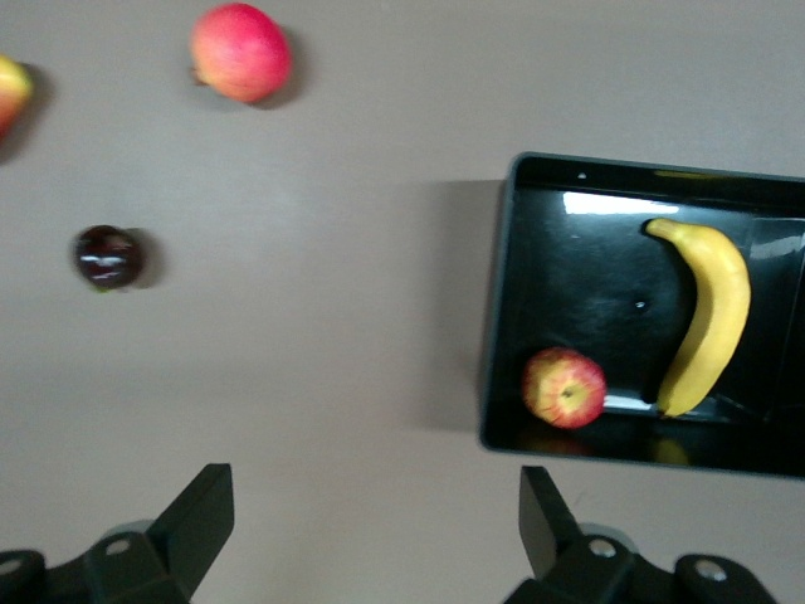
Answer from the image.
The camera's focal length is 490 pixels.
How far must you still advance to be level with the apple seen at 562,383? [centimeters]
Approximately 26.4cm
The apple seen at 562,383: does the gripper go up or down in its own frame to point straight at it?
Down
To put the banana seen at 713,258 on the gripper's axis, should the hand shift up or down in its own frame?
Up
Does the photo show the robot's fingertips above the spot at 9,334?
No
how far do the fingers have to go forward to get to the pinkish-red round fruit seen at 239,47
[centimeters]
Approximately 24.8cm
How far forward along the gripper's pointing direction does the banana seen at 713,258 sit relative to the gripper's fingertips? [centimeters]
Approximately 28.3cm
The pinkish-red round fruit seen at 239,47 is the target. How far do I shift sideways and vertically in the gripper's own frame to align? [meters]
Left: 0.125m and up: 0.251m
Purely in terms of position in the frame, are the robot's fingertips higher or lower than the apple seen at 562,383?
Lower
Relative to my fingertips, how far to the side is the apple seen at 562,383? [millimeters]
Right: 148mm
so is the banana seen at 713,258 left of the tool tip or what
No
